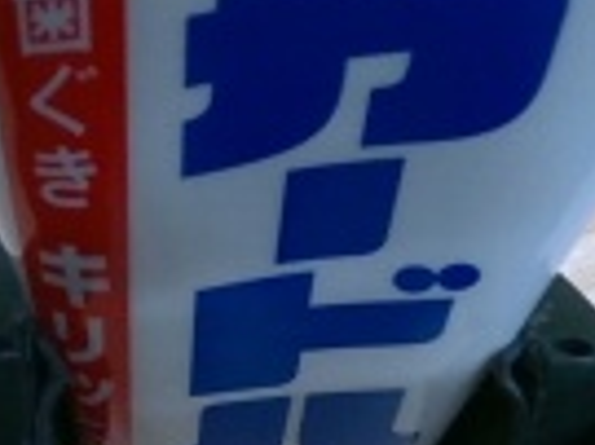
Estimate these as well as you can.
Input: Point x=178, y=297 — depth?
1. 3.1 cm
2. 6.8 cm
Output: 2. 6.8 cm
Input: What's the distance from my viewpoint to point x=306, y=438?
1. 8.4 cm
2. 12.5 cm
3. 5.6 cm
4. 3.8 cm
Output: 1. 8.4 cm
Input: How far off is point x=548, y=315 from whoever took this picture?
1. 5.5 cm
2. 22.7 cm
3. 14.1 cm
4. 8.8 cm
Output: 4. 8.8 cm
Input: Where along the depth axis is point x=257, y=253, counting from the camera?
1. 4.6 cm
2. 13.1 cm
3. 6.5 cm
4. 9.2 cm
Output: 3. 6.5 cm
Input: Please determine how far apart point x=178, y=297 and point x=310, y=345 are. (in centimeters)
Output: 1.2 cm
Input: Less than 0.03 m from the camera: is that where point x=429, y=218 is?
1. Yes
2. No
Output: 2. No
